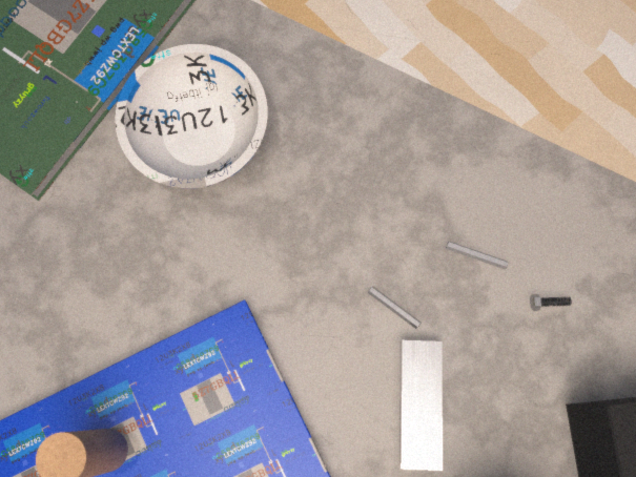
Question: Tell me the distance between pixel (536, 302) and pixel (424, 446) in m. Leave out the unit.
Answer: 0.10

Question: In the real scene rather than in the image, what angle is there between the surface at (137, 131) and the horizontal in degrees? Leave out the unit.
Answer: 59

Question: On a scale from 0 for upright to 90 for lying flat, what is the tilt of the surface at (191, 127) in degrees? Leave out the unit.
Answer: 90

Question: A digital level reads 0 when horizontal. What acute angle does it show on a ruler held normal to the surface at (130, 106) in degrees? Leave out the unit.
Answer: 20

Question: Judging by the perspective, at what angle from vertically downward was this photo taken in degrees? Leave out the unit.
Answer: 13

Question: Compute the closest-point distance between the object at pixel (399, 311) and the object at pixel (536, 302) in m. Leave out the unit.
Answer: 0.06

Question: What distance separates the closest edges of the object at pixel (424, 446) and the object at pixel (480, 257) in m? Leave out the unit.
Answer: 0.05

